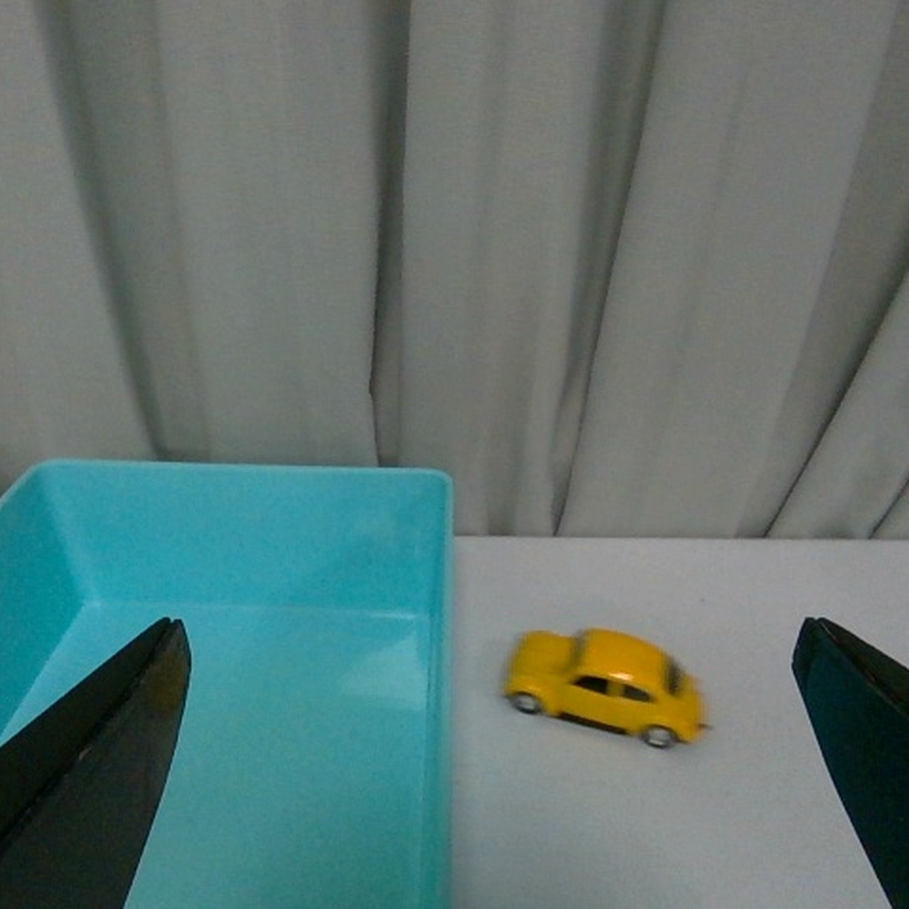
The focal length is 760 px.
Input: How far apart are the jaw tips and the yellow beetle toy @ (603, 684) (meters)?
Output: 0.333m
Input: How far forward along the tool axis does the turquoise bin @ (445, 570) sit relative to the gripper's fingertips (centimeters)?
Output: 21.2cm
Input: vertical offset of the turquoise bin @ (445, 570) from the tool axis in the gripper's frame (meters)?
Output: down 0.156m
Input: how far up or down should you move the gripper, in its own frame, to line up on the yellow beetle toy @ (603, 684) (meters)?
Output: down 0.236m
